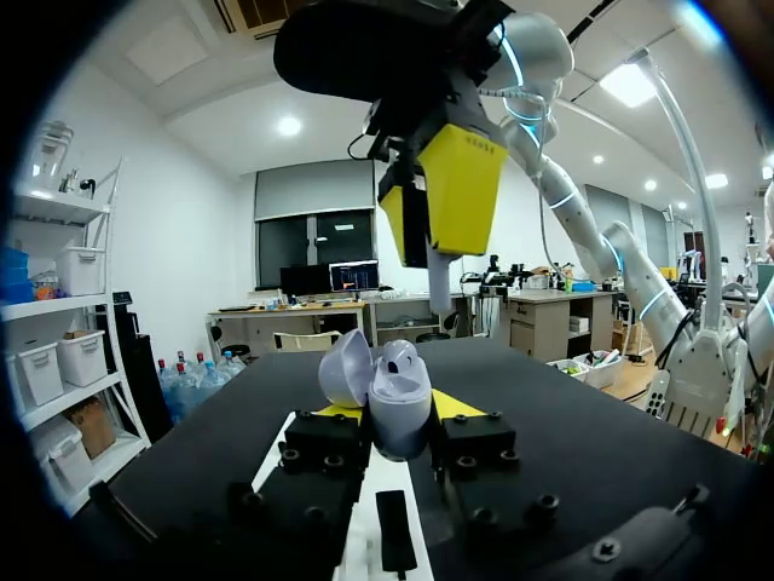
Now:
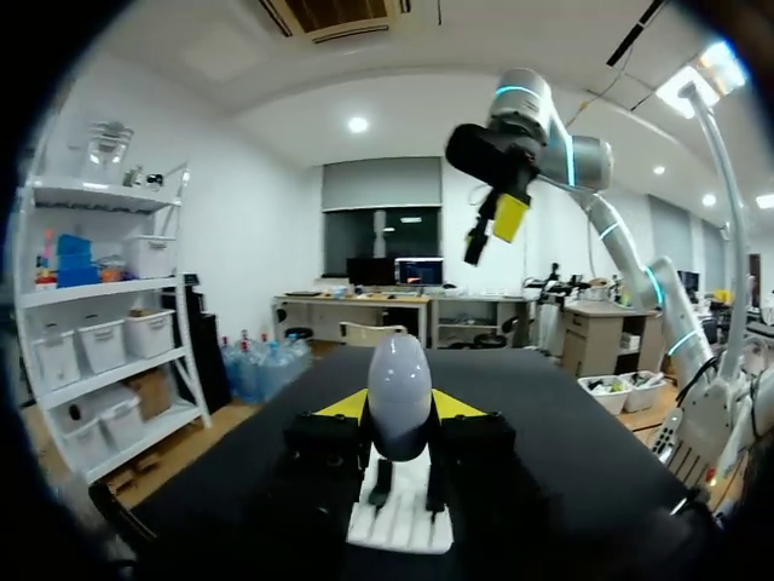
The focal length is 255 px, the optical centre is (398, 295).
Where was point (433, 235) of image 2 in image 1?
[366, 238]
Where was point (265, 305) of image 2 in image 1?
[199, 324]
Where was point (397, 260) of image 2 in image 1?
[331, 266]
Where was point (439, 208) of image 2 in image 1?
[372, 211]
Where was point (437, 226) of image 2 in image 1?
[370, 229]
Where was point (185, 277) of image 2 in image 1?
[117, 295]
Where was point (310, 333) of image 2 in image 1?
[246, 350]
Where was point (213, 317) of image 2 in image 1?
[147, 338]
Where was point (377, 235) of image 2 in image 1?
[310, 242]
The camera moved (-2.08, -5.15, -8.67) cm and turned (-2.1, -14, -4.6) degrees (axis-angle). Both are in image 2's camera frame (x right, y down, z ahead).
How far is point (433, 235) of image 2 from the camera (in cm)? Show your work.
Same point in image 1: (366, 238)
Lens distortion: small
With the camera's turn undone = (366, 238) rotated by (2.1, 14, 4.6) degrees = (434, 228)
Disparity in y = 228 - 235 = -7 px, too small to triangulate
Depth ≈ 300.2 cm
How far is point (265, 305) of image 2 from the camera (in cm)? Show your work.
Same point in image 1: (199, 324)
Lens distortion: too large to triangulate
Depth ≈ 245.2 cm
